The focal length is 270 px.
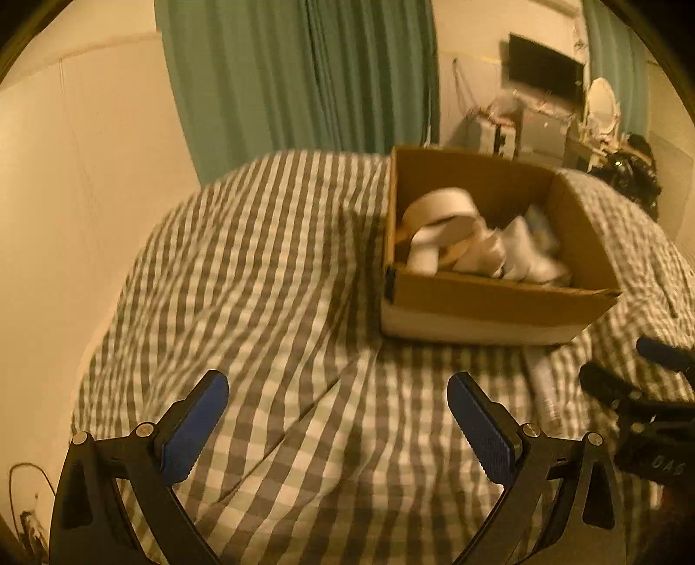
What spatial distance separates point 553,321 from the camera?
0.17 metres

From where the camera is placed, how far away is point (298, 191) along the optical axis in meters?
0.32

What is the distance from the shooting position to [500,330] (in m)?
0.19

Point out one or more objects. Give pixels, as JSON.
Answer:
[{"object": "cream wall", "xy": [65, 196]}]

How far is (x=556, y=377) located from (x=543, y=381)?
23 millimetres

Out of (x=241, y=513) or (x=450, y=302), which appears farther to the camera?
(x=450, y=302)

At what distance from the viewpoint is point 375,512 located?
11.5 centimetres

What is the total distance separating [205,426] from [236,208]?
26.8cm

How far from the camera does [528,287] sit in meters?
0.15

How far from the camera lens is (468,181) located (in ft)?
0.90

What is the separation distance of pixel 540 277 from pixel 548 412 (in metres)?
0.13

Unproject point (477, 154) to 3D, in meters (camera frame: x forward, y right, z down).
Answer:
(0.245, 0.155, -0.161)

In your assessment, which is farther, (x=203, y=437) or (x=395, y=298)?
(x=395, y=298)

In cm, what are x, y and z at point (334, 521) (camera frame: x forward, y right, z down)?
(10.5, -0.4, 11.9)

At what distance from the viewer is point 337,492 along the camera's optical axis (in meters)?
0.12

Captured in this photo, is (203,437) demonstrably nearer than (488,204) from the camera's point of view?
Yes

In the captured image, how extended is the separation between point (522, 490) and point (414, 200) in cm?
31.5

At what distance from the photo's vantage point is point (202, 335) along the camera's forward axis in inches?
7.80
